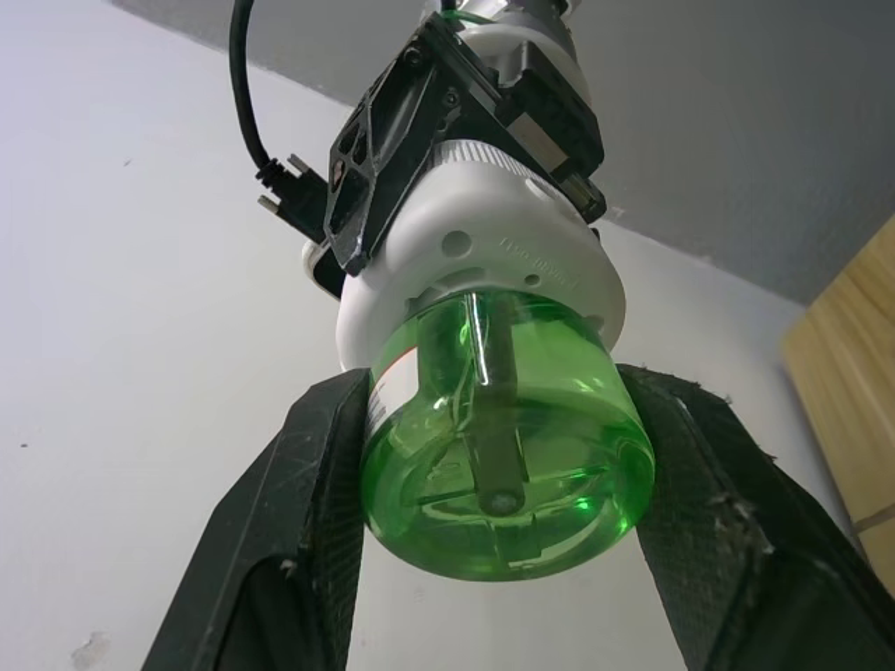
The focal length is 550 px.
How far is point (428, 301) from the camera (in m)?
0.10
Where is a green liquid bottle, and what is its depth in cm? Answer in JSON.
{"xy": [508, 457], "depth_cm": 7.5}
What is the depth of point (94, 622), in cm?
19.5
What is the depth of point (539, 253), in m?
0.10
